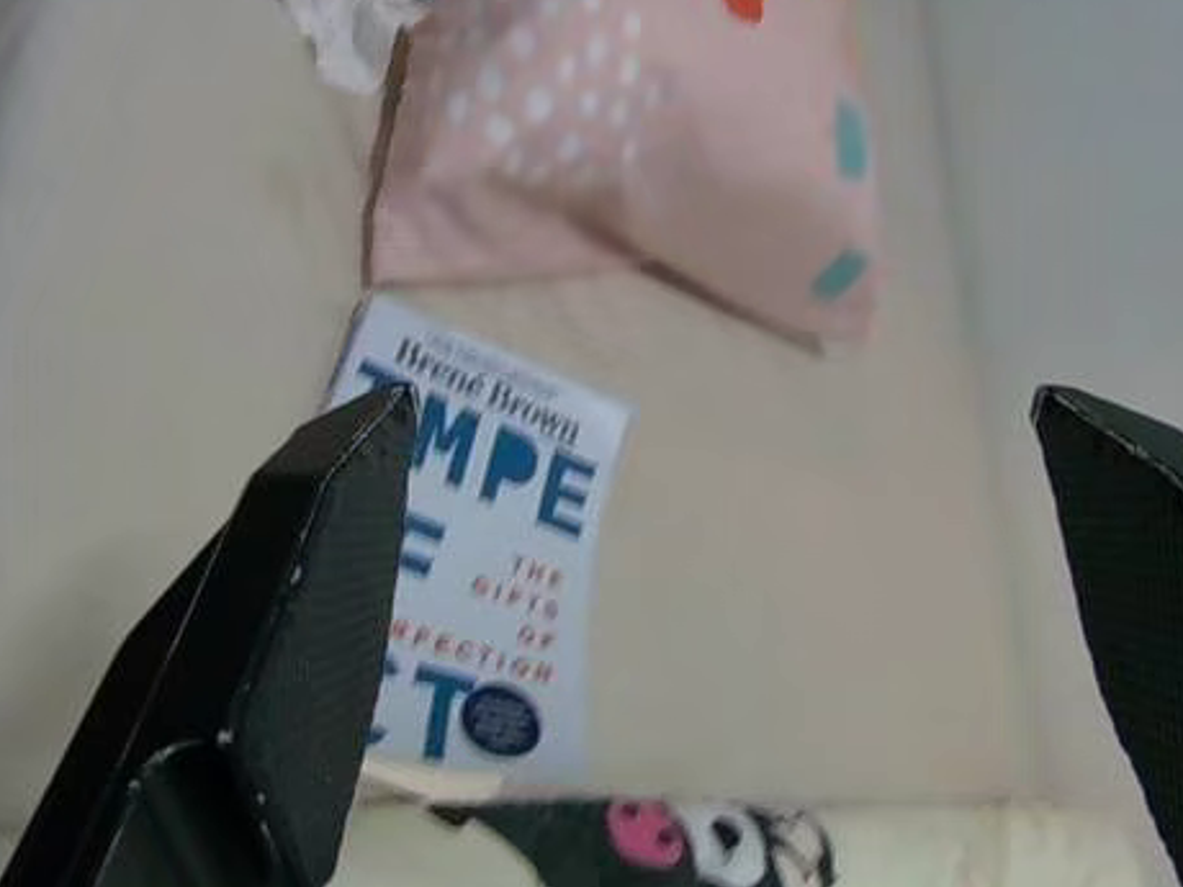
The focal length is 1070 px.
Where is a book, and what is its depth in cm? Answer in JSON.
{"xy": [474, 561], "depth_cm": 48.9}
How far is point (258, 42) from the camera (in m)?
0.51
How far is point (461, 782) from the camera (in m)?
0.43
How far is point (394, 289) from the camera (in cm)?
53.3
